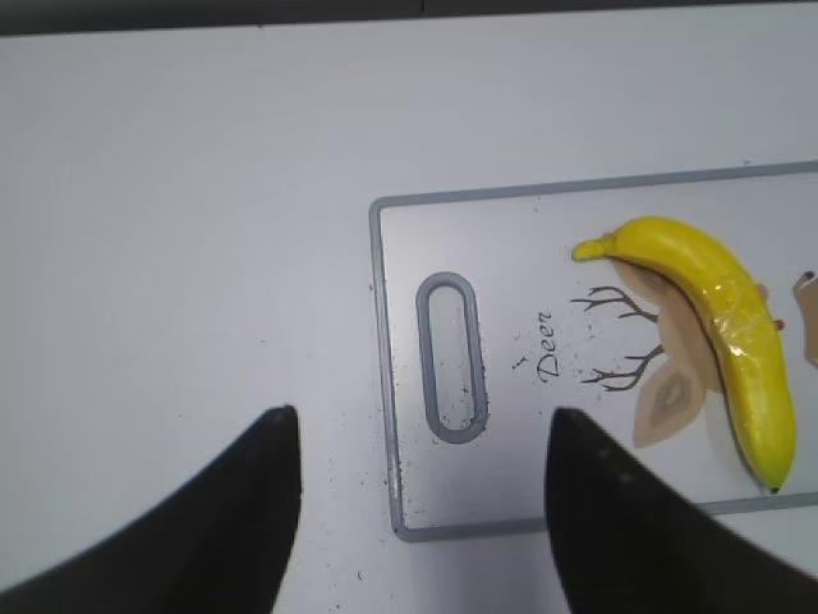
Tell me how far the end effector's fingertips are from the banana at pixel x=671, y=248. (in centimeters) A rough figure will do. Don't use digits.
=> thirty-one centimetres
